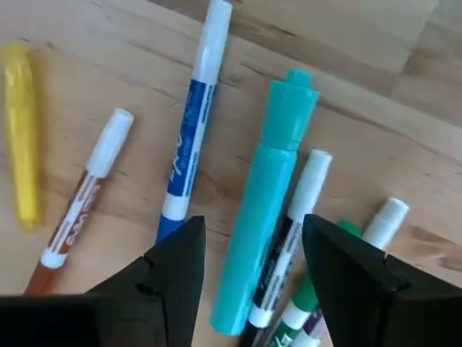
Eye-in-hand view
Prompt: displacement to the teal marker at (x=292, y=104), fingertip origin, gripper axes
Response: 1.2 centimeters right, 3.9 centimeters up and 1.8 centimeters forward

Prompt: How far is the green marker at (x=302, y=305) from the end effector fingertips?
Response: 6.6 centimeters

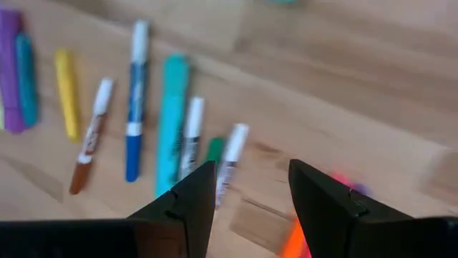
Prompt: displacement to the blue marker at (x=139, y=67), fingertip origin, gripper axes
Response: 8.2 centimeters left, 3.8 centimeters up and 8.5 centimeters forward

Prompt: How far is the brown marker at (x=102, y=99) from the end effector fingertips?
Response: 15.6 centimeters

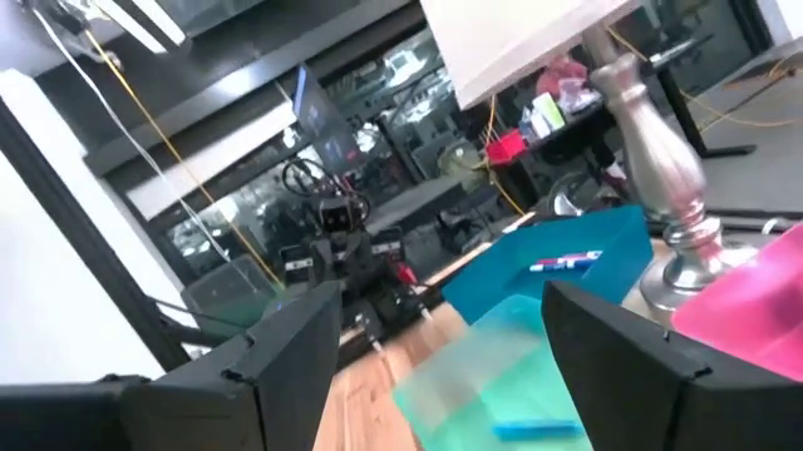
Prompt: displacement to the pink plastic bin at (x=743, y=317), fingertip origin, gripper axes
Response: 24.7 centimeters right, 11.9 centimeters down and 17.0 centimeters forward

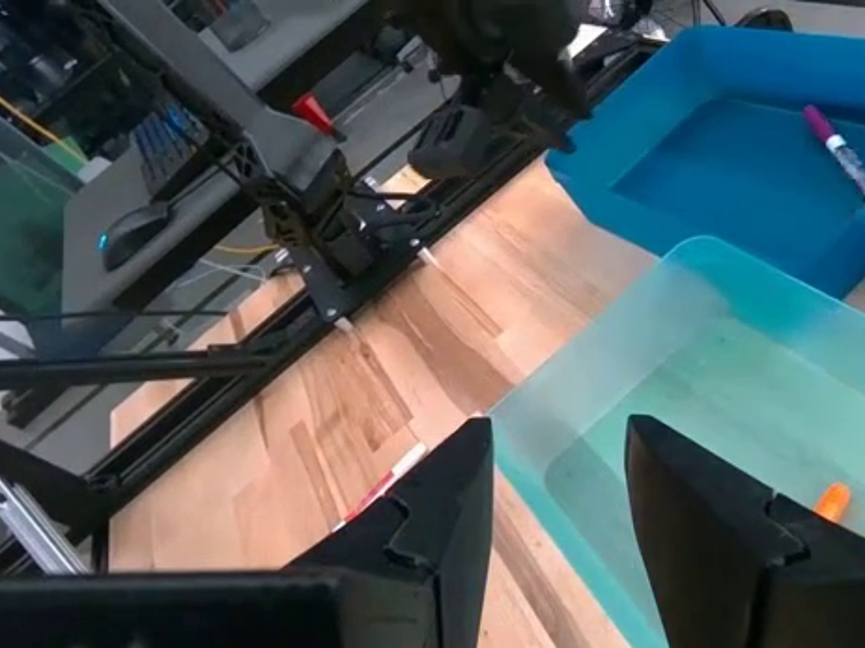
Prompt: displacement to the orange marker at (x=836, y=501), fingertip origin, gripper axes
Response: 15.2 centimeters right, 12.6 centimeters down and 15.6 centimeters forward

